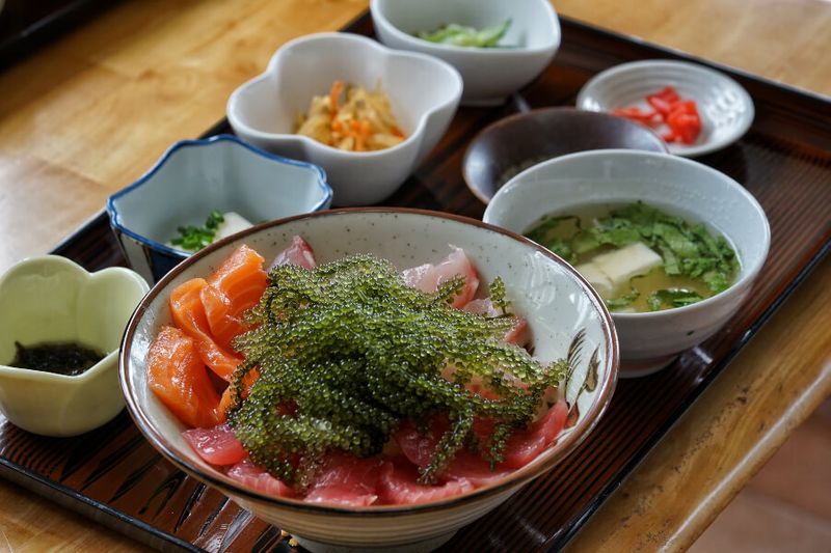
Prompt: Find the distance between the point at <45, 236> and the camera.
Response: ~25.4 in

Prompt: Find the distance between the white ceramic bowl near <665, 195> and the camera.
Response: ~24.6 in

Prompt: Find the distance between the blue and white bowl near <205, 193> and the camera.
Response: ~25.5 in

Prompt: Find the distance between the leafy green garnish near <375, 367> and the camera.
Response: ~18.9 in

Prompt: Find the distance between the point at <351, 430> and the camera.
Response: ~18.8 in

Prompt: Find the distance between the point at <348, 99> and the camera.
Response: ~27.4 in

